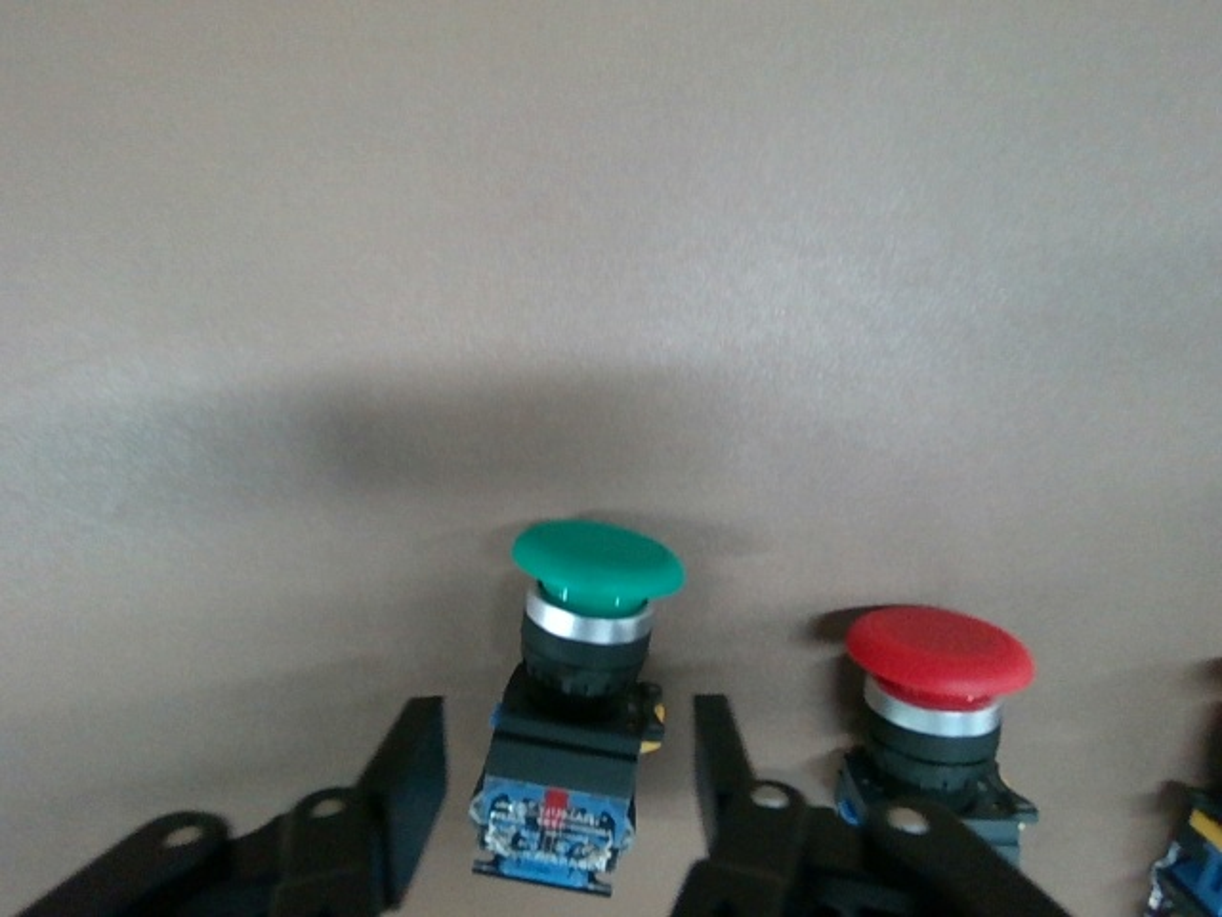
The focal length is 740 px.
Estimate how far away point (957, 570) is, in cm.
17.8
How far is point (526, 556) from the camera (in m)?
0.16
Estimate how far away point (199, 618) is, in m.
0.18
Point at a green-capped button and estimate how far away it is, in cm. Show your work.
Pixel: (594, 562)
Edges: (513, 557), (685, 581)
Size in pixels = √((685 - 513)² + (581 - 557)²) = 174 px
True size ≈ 3.7 cm
Distance from the camera = focal length × true size / size in pixels = 740 × 3.7 / 174 = 15.7 cm
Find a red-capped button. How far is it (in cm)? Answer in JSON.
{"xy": [938, 660], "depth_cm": 15.4}
